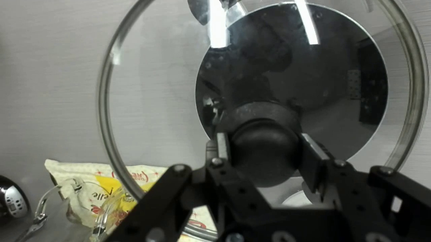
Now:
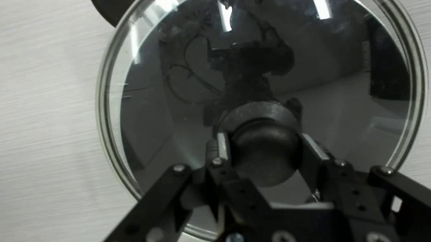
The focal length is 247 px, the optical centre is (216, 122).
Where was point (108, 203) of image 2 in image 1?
[169, 135]
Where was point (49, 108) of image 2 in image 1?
[137, 62]
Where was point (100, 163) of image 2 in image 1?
[168, 106]
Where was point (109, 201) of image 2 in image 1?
[170, 133]
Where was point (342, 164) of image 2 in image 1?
on the gripper
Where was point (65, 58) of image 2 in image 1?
[153, 28]
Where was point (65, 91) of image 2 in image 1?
[150, 52]
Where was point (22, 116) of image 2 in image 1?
[118, 66]
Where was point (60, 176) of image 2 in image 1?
[139, 111]
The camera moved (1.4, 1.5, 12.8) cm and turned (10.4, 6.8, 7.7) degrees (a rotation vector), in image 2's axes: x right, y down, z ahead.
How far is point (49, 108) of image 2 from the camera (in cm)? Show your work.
Match in image 1: (137, 62)
Lens distortion: small
Without the rotation = (137, 62) rotated by (-10.4, -6.8, -7.7) degrees = (101, 119)
Parallax in x = 101 - 49 = 52 px
Pixels from centre = 101 - 216 = -115 px
Depth = (focal length * move right - pixels from centre * move ahead) / parallax = (247 * 1.4 - (-115) * 12.8) / 52 = (345.8 - (-1472)) / 52 = 1817.8 / 52 = 35.0 cm
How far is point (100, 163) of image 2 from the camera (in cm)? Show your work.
Match in image 1: (168, 106)
Lens distortion: small
Without the rotation = (168, 106) rotated by (-10.4, -6.8, -7.7) degrees = (138, 160)
Parallax in x = 138 - 100 = 38 px
Pixels from centre = 138 - 216 = -78 px
Depth = (focal length * move right - pixels from centre * move ahead) / parallax = (247 * 1.4 - (-78) * 12.8) / 38 = (345.8 - (-998.4)) / 38 = 1344.2 / 38 = 35.4 cm
